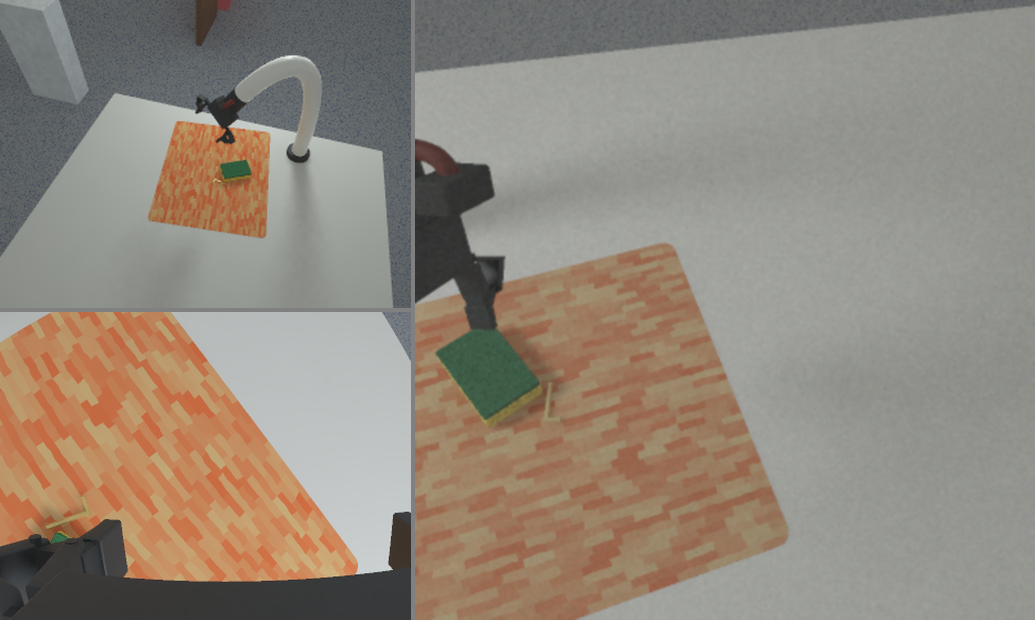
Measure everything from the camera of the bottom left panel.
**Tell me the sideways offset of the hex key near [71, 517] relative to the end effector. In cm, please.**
16.8 centimetres to the left

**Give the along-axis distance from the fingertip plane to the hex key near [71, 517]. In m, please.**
0.153 metres

